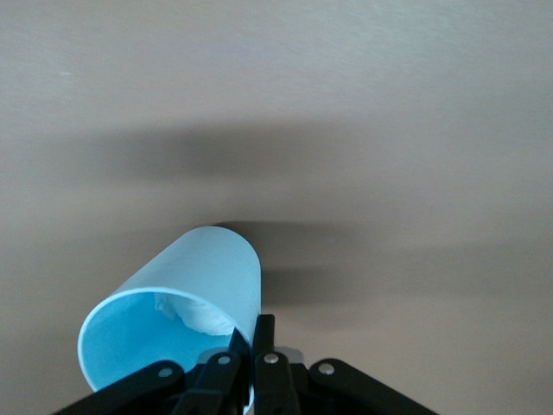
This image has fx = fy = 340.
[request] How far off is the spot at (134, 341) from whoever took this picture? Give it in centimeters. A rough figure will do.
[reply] approximately 17 cm
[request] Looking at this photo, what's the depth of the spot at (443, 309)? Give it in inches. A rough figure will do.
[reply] approximately 8 in
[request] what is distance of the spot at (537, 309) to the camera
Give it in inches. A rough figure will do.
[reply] approximately 8 in
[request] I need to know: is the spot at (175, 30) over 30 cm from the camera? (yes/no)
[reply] no
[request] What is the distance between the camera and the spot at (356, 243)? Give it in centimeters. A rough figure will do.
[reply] approximately 20 cm
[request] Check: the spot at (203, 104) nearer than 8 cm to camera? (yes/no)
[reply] no
